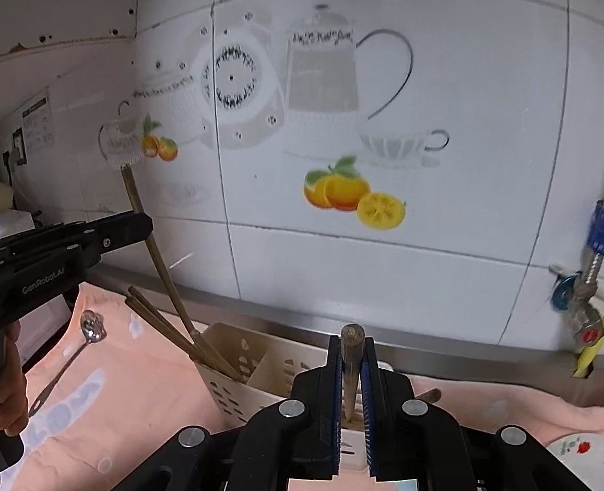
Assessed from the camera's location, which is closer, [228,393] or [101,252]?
[101,252]

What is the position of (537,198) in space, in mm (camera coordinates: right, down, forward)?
(205, -46, 226)

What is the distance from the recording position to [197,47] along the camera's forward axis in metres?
0.281

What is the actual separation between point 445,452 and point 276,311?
1.148 feet

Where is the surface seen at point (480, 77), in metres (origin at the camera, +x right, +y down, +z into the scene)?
(0.137, -0.140, 0.204)

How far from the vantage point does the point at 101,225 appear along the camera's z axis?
17.3cm

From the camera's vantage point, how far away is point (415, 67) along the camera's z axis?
8.75 inches

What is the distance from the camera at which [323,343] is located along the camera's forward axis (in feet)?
1.173

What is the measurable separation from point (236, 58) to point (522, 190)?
294 millimetres

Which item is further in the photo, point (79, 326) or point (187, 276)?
point (79, 326)

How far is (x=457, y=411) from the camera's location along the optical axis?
1.057 feet

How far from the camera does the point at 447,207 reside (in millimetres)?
265

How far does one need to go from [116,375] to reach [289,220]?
391 millimetres

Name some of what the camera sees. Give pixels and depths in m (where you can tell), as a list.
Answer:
- peach towel (139,412): 0.375 m
- holder (249,376)
- white bowl (599,470)
- metal spoon (87,334): 0.500 m

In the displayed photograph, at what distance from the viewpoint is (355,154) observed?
27.7cm

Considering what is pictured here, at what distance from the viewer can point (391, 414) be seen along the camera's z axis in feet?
0.239

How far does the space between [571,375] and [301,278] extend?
0.352m
